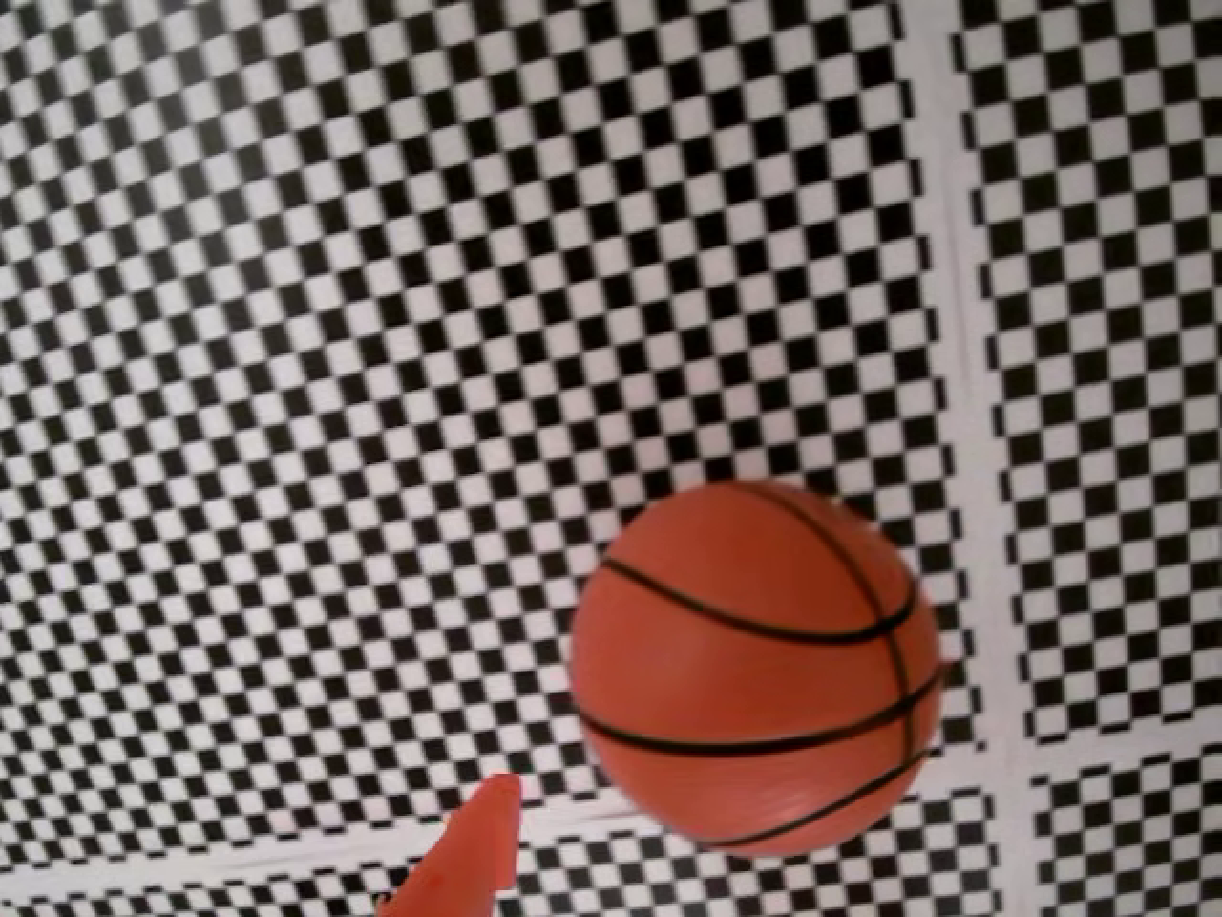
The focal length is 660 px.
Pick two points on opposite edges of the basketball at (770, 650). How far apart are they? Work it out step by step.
True span ≈ 5.7 cm
Endpoints: (655, 817), (860, 520)
Apparent span = √((860 − 655)² + (817 − 520)²) = 361 px
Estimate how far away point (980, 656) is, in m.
0.151
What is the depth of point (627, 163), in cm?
13.4
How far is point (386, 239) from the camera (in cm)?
14.1
